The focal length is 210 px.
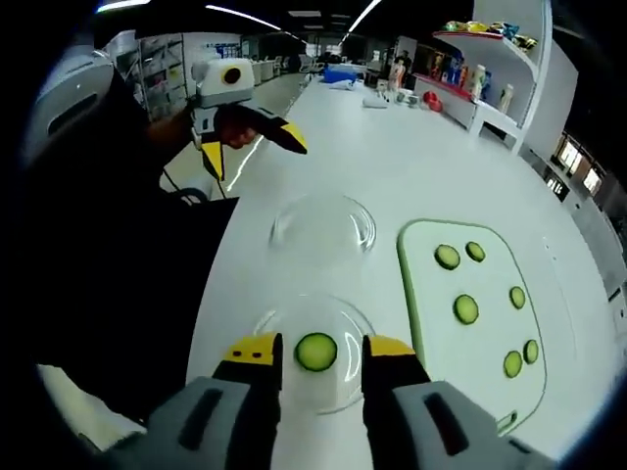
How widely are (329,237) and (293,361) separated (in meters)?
0.14

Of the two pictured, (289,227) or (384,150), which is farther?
(384,150)

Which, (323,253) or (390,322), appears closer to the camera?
(390,322)

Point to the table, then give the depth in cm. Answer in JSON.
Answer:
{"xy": [411, 165], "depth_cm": 35.5}

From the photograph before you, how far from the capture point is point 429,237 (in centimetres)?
23.1

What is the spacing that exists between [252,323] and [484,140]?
1.05 m

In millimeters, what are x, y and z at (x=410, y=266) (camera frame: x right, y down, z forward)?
(90, 32, 202)

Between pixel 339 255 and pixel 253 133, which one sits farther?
pixel 253 133

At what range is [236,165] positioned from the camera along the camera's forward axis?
68.76 inches

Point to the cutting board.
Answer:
(490, 338)

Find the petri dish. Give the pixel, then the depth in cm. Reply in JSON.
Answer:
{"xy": [312, 366], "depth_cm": 13.8}

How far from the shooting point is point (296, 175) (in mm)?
304

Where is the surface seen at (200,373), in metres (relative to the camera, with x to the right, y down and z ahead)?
(-0.106, 0.117, 0.123)

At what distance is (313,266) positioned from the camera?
20.3 cm

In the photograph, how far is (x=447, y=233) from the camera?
9.36 inches

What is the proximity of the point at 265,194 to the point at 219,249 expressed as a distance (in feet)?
0.33

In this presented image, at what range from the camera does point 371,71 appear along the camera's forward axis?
986 mm

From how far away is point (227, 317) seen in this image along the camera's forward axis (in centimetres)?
16.2

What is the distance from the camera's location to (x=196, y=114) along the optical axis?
0.629ft

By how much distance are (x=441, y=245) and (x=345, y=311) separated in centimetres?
14.0
